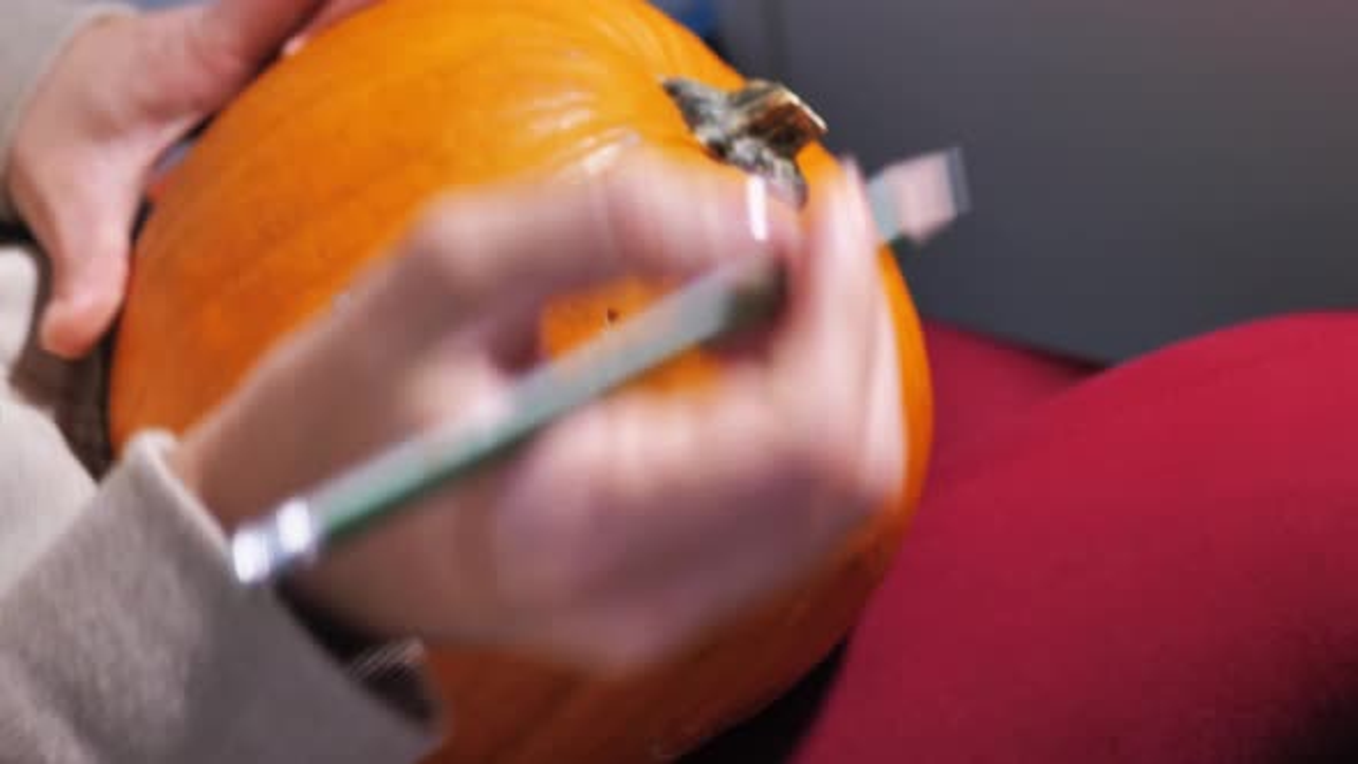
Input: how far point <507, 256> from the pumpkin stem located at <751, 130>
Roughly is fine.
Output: My estimate is 16 centimeters.
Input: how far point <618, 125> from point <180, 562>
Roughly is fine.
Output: My estimate is 14 centimeters.
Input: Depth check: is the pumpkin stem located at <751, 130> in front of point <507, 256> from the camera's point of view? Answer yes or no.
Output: No.
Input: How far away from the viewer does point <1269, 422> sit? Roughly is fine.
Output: 46 centimeters.
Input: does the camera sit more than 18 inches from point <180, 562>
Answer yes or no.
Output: No.
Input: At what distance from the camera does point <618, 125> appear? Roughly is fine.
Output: I'd estimate 39 centimeters.
